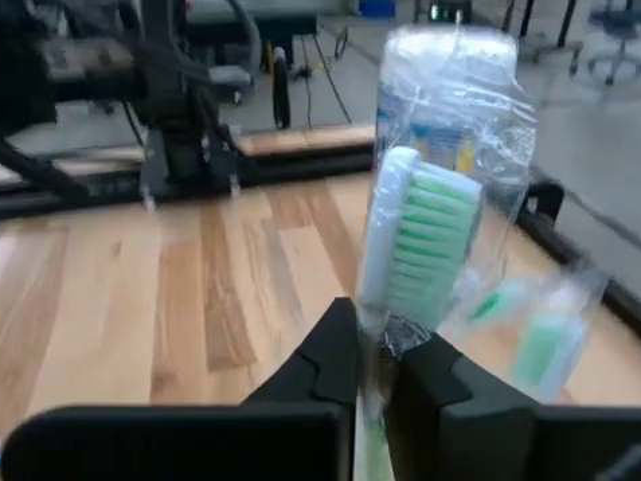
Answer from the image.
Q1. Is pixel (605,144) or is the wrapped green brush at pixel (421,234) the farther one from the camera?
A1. Pixel (605,144).

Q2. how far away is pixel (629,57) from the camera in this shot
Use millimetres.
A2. 4274 millimetres.

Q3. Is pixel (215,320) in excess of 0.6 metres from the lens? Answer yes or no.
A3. No.

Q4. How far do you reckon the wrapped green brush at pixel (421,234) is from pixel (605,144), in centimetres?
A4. 336.5 centimetres.

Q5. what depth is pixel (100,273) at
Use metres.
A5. 0.449 metres.

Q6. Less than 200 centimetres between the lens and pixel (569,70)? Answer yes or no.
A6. No.

